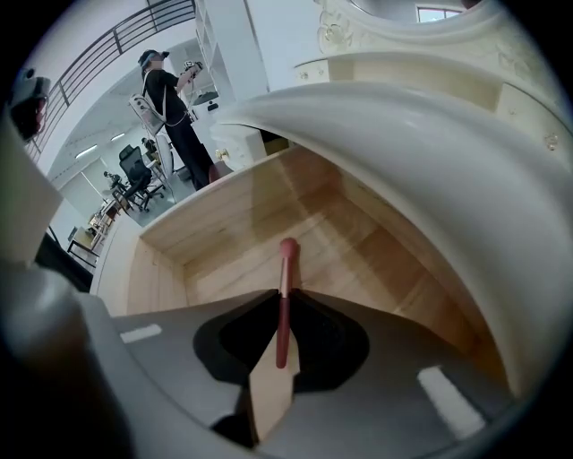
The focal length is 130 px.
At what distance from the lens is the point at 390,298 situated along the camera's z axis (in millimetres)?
117

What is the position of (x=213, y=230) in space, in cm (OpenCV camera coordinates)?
(-9.8, 0.4, 16.6)

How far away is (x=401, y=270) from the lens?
13.0cm

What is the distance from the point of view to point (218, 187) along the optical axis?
0.140 metres

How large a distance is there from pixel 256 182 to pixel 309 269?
124 millimetres

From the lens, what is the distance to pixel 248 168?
144 mm

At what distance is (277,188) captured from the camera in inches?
7.02

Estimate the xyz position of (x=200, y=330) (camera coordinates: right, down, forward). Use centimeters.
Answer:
(-4.0, 4.7, 4.6)

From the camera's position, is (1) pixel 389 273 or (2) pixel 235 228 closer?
(1) pixel 389 273

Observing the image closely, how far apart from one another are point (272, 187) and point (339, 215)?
0.104m

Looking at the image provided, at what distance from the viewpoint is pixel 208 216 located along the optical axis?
152mm

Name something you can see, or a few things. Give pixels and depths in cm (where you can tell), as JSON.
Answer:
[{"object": "open drawer", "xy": [224, 241], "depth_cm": 18.4}, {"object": "slim red stick", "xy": [287, 268]}]

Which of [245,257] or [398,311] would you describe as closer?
[398,311]

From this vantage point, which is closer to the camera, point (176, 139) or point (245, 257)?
point (245, 257)

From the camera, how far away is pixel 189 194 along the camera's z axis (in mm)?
1632

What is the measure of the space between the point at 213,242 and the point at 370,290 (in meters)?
0.207

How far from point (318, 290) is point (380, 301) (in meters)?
0.073

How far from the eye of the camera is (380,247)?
0.500 ft
